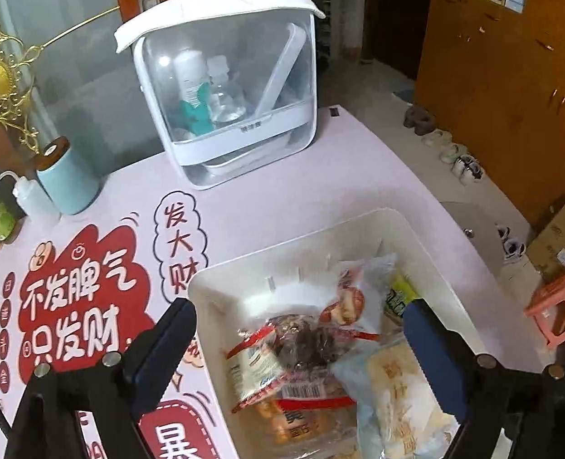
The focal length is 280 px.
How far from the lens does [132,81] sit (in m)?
0.440

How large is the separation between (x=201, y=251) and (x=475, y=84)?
5.863ft

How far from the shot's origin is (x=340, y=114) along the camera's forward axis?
22.63 inches

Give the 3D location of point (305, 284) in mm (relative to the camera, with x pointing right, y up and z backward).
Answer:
(29, -69, -346)

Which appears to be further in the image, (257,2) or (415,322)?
(257,2)

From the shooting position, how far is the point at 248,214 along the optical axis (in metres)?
0.427

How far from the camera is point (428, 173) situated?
1.473 metres

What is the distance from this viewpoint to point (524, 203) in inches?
47.40

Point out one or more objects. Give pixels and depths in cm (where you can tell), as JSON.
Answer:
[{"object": "pale-blue bread bag", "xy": [398, 400], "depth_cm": 18.2}, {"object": "white bin", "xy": [217, 282], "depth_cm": 29.2}, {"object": "squeeze bottle", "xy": [33, 200]}, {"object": "teal cup", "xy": [67, 182], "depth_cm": 41.2}, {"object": "clear white-framed storage box", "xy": [226, 100]}]

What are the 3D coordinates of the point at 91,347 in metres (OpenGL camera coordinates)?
(-0.278, -0.169, -0.308)

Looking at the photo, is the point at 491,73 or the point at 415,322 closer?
the point at 415,322

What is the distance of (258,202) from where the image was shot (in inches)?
17.23

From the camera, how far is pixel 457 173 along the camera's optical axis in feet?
4.688

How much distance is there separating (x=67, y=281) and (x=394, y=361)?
0.498 meters

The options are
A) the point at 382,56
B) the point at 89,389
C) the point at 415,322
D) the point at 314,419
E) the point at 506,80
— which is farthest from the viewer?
the point at 382,56

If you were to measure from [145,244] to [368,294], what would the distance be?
13.32 inches

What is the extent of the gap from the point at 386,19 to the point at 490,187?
6.612 feet

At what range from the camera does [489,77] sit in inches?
43.45
